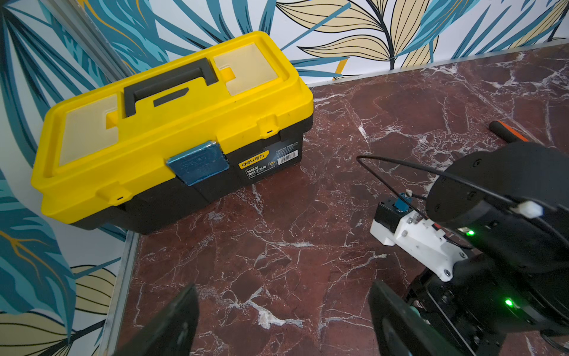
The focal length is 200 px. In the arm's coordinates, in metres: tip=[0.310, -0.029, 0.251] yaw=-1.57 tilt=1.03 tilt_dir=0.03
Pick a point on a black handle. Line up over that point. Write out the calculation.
Black handle: pixel (172, 81)
Spot straight below the gripper: (292, 303)
Gap right in the image ≈ -0.165 m
Gap up in the image ≈ 0.255 m
Image right, in the arm's axes = (cos(yaw), sin(yaw)) = (cos(-1.57), sin(-1.57)) = (0.001, -1.000)
Image up, in the arm's axes = (-sin(yaw), cos(yaw)) = (1.000, 0.001)
Move = gap right * image right + gap up * image up = -0.165 * (0.001, -1.000) + 0.255 * (1.000, 0.001) = (0.255, 0.165) m
New position = tip + move = (0.310, -0.029) + (0.255, 0.165) = (0.565, 0.136) m
Distance to move = sqrt(0.255^2 + 0.165^2) = 0.304 m
Lined up before moving (within 0.02 m)? 0.304 >= 0.02, so no
